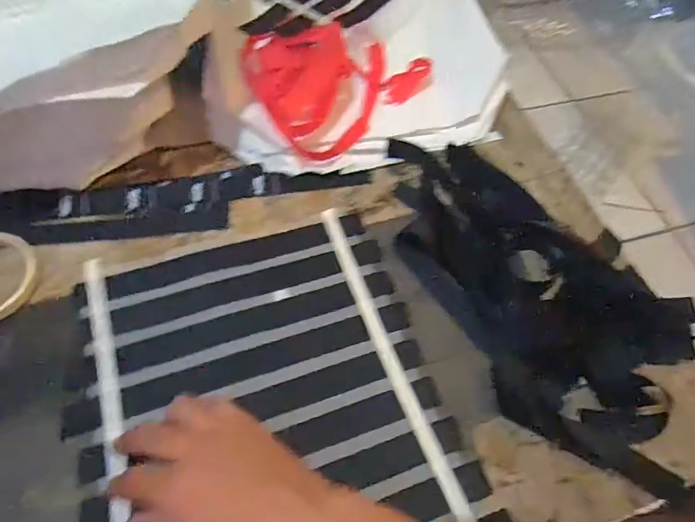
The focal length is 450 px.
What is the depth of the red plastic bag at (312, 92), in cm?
51.3
